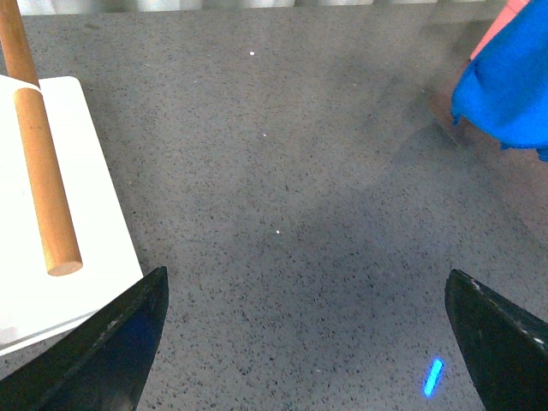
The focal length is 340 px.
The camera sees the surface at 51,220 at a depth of 15.2 cm.
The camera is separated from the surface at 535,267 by 36.6 cm.
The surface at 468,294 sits 8.9 cm from the camera.
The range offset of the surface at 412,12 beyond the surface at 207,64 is 21.7 cm.
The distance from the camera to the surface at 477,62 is 34.4 cm.
